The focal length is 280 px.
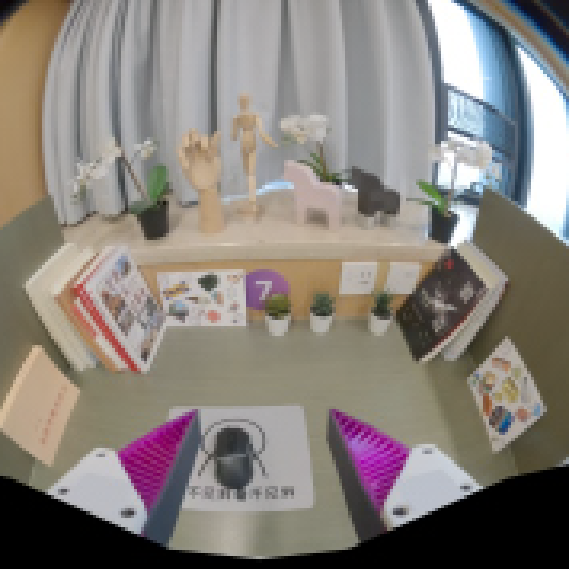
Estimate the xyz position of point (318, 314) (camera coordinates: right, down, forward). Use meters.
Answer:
(0.079, 0.070, 0.650)

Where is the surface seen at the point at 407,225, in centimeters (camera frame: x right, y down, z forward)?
(33.7, -16.5, 70.1)

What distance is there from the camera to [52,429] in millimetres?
352

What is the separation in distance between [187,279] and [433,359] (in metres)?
0.611

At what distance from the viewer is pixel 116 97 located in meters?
0.602

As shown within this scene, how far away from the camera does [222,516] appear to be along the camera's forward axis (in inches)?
12.12

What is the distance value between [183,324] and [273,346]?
236 mm

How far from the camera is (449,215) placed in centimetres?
59.0

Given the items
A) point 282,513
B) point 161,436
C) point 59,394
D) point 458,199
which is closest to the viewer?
point 161,436

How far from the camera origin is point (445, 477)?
68 mm

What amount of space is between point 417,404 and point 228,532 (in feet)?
1.395

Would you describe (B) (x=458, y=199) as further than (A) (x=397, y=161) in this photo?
Yes

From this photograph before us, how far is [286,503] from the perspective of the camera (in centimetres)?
33.4

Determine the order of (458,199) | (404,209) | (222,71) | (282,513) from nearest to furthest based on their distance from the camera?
(282,513), (222,71), (404,209), (458,199)

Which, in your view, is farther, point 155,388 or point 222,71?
point 222,71

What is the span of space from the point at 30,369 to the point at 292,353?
1.869ft

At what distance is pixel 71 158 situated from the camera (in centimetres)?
65.6

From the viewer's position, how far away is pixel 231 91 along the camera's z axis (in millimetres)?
681

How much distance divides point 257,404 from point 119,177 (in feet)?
2.513

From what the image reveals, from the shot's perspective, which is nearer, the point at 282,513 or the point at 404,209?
the point at 282,513

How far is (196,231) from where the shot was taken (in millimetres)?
638

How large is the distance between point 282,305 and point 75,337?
1.583ft

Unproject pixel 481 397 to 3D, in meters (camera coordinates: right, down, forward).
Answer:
(0.445, 0.236, 0.462)
